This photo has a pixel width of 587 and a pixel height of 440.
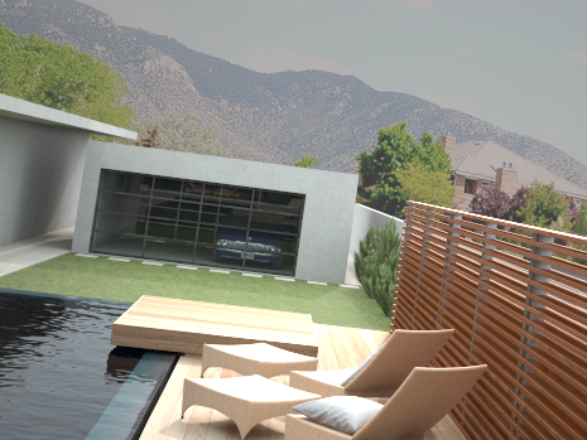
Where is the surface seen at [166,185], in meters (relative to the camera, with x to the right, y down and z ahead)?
(-3.17, -0.88, 28.56)

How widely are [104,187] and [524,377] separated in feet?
72.9

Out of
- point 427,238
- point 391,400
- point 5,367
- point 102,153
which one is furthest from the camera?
point 102,153

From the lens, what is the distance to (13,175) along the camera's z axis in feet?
90.9

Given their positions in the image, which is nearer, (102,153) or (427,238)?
(427,238)

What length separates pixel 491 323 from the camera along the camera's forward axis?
27.8ft

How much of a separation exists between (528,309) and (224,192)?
70.6ft

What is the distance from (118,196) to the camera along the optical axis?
93.6ft

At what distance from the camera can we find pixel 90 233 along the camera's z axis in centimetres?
2843

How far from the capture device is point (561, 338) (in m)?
6.53

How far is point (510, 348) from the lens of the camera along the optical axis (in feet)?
25.6

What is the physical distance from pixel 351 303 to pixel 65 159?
13286mm

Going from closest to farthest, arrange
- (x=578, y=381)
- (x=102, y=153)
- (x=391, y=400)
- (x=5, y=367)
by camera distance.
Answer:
(x=578, y=381) → (x=391, y=400) → (x=5, y=367) → (x=102, y=153)

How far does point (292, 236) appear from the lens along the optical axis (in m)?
28.7

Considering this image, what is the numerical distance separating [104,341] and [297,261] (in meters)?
17.0

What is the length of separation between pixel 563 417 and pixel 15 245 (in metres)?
23.3

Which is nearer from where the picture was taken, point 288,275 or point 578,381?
point 578,381

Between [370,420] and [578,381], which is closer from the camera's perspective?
[578,381]

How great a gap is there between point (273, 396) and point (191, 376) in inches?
80.2

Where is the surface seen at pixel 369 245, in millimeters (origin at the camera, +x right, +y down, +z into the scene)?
(1864, 610, 27492)

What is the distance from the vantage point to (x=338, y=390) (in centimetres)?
896

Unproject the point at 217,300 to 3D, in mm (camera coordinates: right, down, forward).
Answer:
(-1398, 1493, 21544)

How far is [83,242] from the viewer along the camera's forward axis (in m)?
28.4
